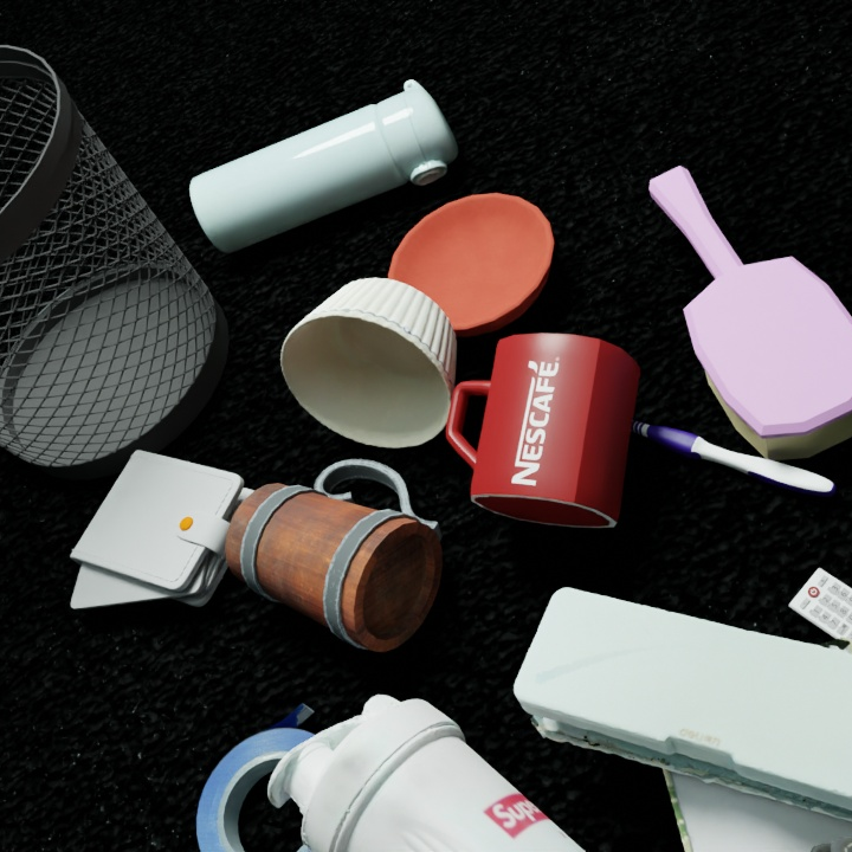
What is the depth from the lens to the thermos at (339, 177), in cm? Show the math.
Edge pixels: (202, 231), (447, 121)
True size across the line of sight ≈ 21.1 cm
Size in pixels = √((447 − 202)² + (231 − 121)²) = 269 px
Focal length ≈ 1090 px
Distance from the camera = focal length × true size / size in pixels = 1090 × 21.1 / 269 = 85.5 cm
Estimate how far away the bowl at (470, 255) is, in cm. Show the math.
Edge pixels: (538, 207), (447, 316)
True size across the line of sight ≈ 10.1 cm
Size in pixels = √((538 − 447)² + (316 − 207)²) = 142 px
Distance from the camera = focal length × true size / size in pixels = 1090 × 10.1 / 142 = 77.5 cm
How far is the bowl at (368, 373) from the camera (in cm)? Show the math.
Edge pixels: (280, 363), (456, 363)
True size across the line of sight ≈ 11.6 cm
Size in pixels = 456 − 280 = 176 px
Distance from the camera = focal length × true size / size in pixels = 1090 × 11.6 / 176 = 71.8 cm
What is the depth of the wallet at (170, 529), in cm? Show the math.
Edge pixels: (71, 607), (242, 478)
True size across the line of sight ≈ 14.3 cm
Size in pixels = √((242 − 71)² + (607 − 478)²) = 214 px
Distance from the camera = focal length × true size / size in pixels = 1090 × 14.3 / 214 = 72.8 cm
